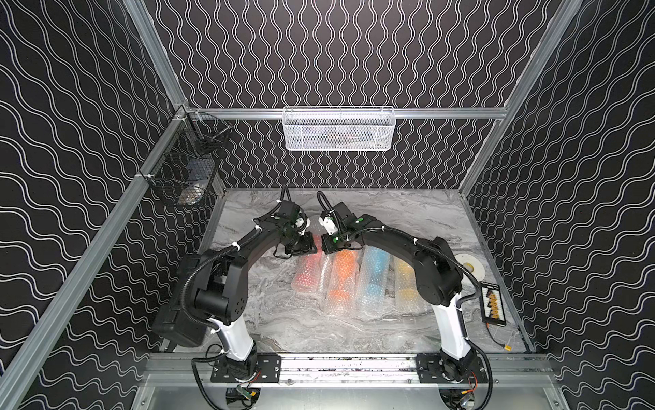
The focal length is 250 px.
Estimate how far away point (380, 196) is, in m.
1.21
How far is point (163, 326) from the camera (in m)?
0.66
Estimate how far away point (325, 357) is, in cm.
78.9
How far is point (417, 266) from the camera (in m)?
0.54
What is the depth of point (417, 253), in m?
0.56
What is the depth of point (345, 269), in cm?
87.6
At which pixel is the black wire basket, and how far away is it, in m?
(181, 170), 0.950 m
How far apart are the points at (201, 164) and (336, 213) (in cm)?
53.9
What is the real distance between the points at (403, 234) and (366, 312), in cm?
38.9
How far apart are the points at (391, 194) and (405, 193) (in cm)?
6.6
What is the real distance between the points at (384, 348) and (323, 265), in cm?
33.1
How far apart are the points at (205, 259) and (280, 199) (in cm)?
33.1
